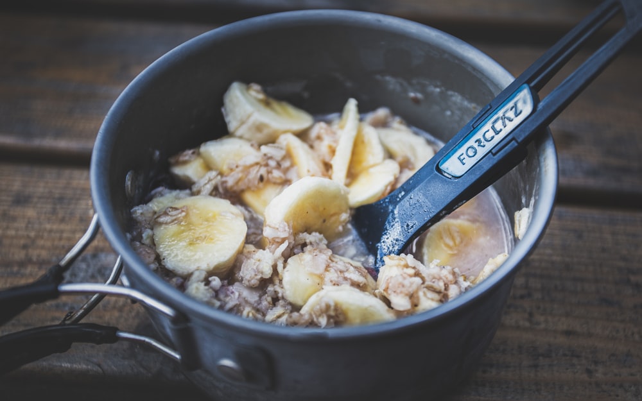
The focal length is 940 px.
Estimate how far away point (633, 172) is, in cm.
37.2
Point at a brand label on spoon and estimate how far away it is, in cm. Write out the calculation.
Position in the image: (488, 133)
Opposite edges: (446, 172), (531, 93)
Apparent size = √((531 - 446)² + (172 - 93)²) = 116 px
Physical size ≈ 3.5 cm
Distance = focal length × physical size / apparent size = 940 × 3.5 / 116 = 28.4 cm
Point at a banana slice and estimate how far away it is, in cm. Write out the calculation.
Position in the image: (199, 235)
Opposite edges: (155, 241), (246, 228)
Apparent size = √((246 - 155)² + (241 - 228)²) = 92 px
Physical size ≈ 2.9 cm
Distance = focal length × physical size / apparent size = 940 × 2.9 / 92 = 29.6 cm
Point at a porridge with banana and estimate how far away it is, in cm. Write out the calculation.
Position in the image: (302, 218)
Opposite edges: (135, 208), (510, 241)
Apparent size = √((510 - 135)² + (241 - 208)²) = 376 px
Physical size ≈ 12.2 cm
Distance = focal length × physical size / apparent size = 940 × 12.2 / 376 = 30.5 cm
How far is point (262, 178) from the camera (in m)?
0.320
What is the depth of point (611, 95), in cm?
40.6
